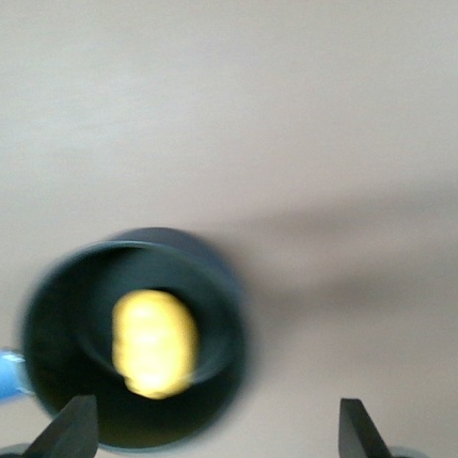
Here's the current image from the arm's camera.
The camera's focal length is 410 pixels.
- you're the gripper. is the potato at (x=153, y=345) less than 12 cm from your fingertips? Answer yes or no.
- No
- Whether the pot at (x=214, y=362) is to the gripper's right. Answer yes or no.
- No
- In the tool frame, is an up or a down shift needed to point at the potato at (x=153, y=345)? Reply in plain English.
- To aim directly at the potato at (x=153, y=345), the end effector must shift, in its own frame, down.
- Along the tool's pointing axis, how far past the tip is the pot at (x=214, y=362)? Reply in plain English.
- The forward offset of the pot at (x=214, y=362) from the gripper's fingertips along the tool axis is 20.0 cm.
